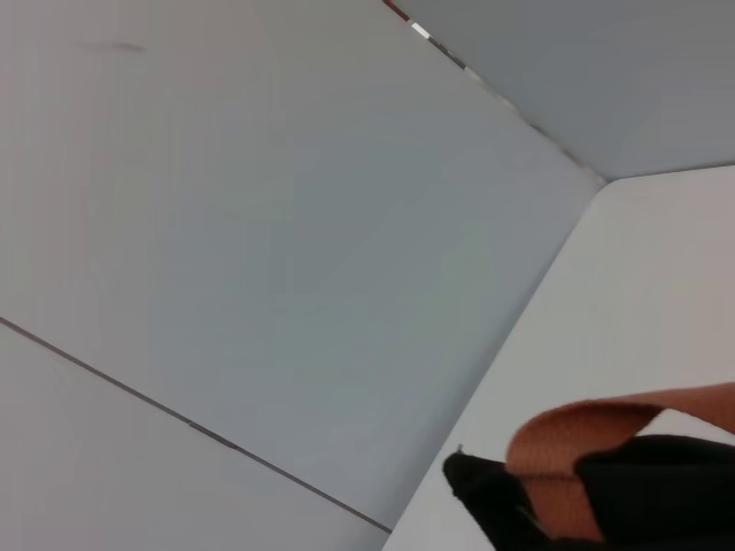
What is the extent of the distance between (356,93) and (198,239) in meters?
0.195

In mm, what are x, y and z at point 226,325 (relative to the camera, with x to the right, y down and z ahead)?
(-132, 43, 619)

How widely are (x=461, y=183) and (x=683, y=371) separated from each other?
0.287 m

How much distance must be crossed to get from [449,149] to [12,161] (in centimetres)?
37.8

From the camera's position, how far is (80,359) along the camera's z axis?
22.95 inches

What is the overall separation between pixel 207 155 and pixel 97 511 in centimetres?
31.8

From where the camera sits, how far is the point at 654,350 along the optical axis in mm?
506

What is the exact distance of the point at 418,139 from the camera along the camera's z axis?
2.166ft

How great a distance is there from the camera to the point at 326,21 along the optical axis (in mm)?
623

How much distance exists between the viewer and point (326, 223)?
64.0cm

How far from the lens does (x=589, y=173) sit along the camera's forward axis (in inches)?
28.22

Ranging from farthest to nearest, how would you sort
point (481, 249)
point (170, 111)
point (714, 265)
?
point (481, 249) > point (170, 111) > point (714, 265)

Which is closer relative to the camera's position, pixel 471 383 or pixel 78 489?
pixel 78 489

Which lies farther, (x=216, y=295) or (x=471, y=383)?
(x=471, y=383)

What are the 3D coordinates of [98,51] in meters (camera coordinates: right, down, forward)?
(-0.224, -0.183, 0.568)

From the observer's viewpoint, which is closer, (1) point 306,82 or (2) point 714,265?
(2) point 714,265

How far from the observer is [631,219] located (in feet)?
2.082

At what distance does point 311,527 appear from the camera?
2.165 feet

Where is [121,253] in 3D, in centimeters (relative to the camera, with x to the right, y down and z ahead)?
(-21.3, -2.0, 58.6)

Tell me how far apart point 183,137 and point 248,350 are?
0.638ft

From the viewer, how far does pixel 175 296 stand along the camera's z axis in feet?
1.977

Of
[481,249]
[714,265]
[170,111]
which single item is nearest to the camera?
[714,265]

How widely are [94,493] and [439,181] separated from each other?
1.357 feet
